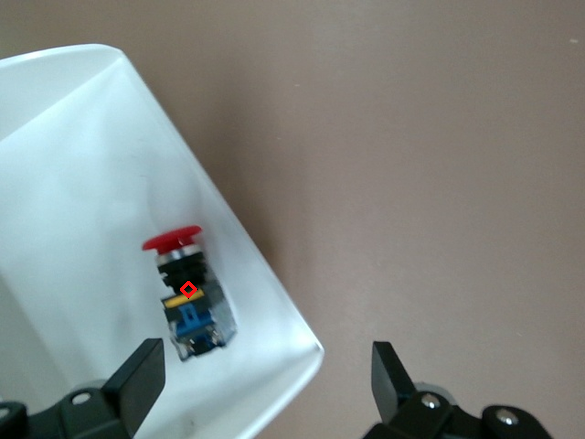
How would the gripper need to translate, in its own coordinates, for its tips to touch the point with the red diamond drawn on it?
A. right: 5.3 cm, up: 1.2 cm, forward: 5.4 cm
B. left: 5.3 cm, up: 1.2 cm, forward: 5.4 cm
B

